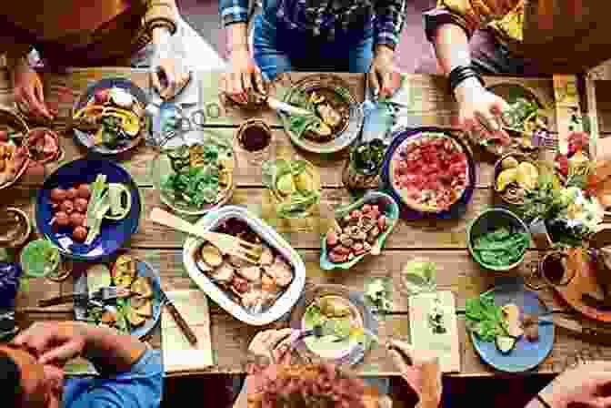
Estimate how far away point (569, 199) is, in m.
1.621
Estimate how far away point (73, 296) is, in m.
1.551
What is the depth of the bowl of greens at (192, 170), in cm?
162.8
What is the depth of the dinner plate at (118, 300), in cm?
156.8
